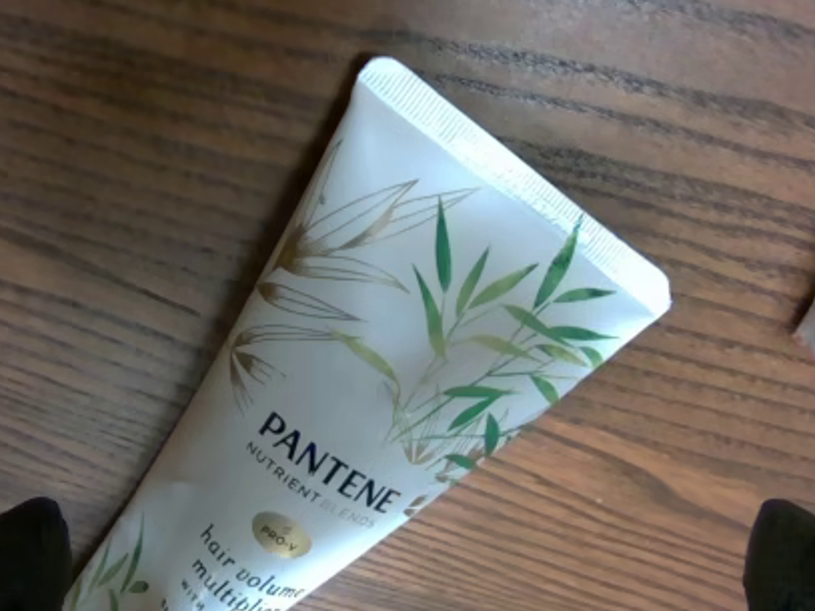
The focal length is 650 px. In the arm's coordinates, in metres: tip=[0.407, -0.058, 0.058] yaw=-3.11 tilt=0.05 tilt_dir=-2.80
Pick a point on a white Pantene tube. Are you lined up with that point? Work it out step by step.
White Pantene tube: pixel (447, 297)
Going straight down, the gripper lands at: (382, 408)
Error right in the picture: about 0.013 m
Error up in the picture: about 0.019 m
Picture right, in the arm's axes = (cos(yaw), sin(yaw)) = (cos(-3.11), sin(-3.11)) = (-1.000, -0.032)
Picture up, in the arm's axes = (-sin(yaw), cos(yaw)) = (0.032, -1.000)
Move = error right * picture right + error up * picture up = 0.013 * (-1.000, -0.032) + 0.019 * (0.032, -1.000) = (-0.012, -0.019) m
New position = tip + move = (0.407, -0.058) + (-0.012, -0.019) = (0.395, -0.077) m
Length of the move = sqrt((-0.012)^2 + (-0.019)^2) = 0.022 m
Lined up (within 0.02 m)? 0.022 >= 0.02, so no
